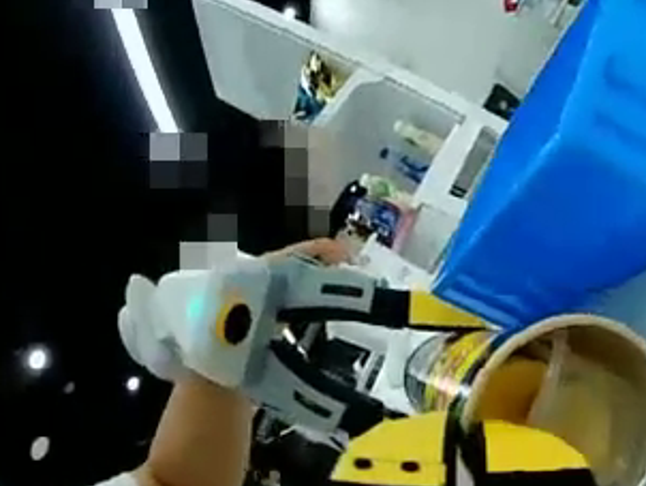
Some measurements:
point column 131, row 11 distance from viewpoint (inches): 71
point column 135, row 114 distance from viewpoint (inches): 105
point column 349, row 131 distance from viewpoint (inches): 56
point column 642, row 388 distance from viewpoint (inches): 4
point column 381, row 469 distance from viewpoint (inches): 3
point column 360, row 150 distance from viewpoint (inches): 63
